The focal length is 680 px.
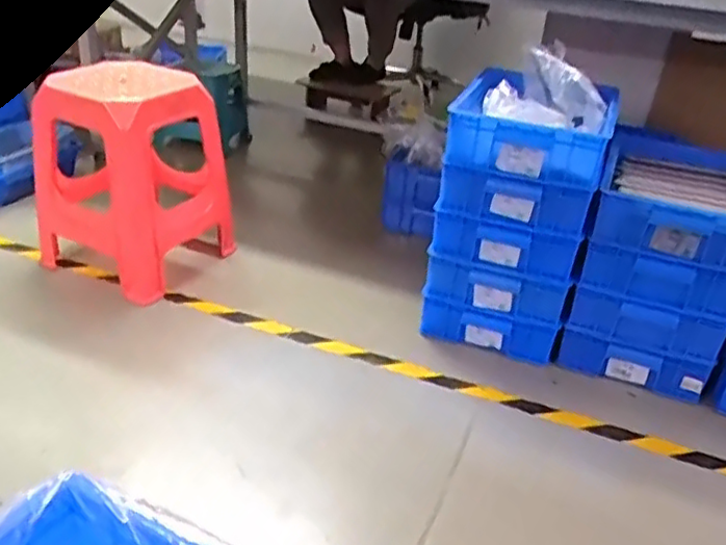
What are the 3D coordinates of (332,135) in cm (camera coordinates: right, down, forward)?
(-10.9, -48.5, 242.0)

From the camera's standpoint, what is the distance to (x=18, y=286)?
157.5 centimetres

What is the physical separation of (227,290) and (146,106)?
0.55 metres

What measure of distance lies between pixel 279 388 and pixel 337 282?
398 mm

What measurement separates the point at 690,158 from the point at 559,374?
61.9 cm

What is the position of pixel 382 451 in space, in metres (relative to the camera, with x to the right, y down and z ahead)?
(0.034, 0.316, 1.202)

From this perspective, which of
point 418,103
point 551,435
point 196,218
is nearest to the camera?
point 551,435

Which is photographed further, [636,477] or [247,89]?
[247,89]

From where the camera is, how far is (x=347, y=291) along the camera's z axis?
162.3cm

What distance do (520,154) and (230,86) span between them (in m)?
1.25

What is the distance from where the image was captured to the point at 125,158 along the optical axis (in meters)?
1.38

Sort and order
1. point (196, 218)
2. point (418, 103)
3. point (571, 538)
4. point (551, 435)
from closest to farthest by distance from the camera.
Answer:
point (571, 538), point (551, 435), point (196, 218), point (418, 103)

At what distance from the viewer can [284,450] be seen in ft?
3.82

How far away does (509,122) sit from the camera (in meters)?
1.18

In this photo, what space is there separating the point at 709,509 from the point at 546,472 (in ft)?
0.89

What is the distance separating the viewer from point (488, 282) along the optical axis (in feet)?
4.44

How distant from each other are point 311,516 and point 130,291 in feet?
2.23

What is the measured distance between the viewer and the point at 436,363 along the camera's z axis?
1.51 m

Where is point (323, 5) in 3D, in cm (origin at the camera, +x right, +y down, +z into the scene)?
(-12.8, -87.8, 224.7)

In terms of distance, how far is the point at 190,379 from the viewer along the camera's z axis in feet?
4.38

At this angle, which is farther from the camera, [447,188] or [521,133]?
[447,188]

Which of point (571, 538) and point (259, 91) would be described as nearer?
point (571, 538)

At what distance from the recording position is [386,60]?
2430 millimetres
